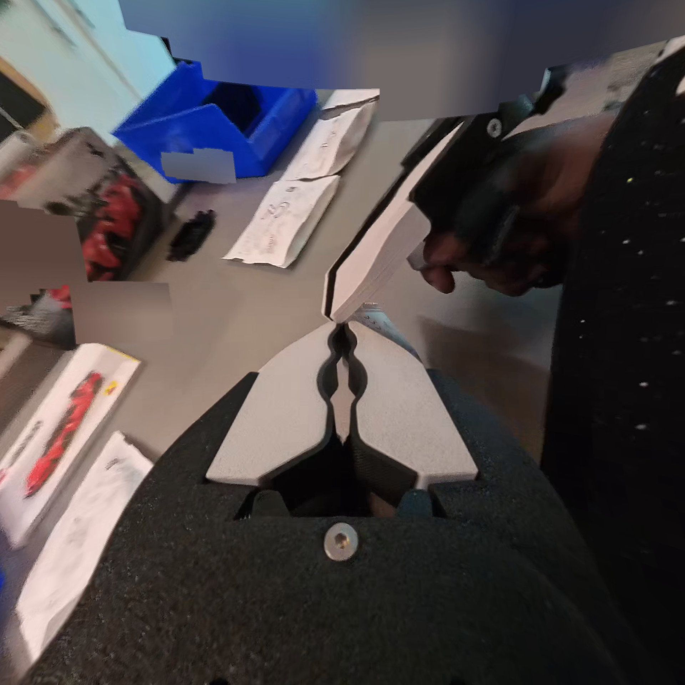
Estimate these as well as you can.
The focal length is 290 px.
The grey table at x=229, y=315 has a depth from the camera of 32 cm.
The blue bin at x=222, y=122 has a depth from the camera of 36 cm.
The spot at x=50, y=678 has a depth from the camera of 4 cm.
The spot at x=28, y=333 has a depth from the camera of 36 cm.
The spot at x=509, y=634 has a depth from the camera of 4 cm.
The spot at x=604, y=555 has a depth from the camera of 11 cm.
